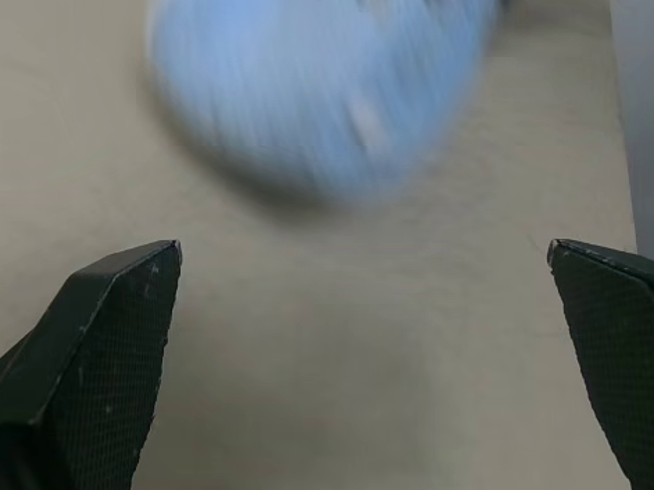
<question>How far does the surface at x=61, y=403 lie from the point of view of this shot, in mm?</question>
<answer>60mm</answer>
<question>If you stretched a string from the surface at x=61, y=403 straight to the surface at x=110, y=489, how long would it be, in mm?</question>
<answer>18mm</answer>
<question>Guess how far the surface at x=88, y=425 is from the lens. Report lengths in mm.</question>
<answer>66mm</answer>
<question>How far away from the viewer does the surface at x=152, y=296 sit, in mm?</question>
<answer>91mm</answer>
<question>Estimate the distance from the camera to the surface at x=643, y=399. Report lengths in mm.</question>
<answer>77mm</answer>
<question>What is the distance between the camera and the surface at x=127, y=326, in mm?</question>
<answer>78mm</answer>
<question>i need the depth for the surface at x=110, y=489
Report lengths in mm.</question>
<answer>71mm</answer>
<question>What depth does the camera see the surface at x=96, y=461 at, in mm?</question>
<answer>67mm</answer>
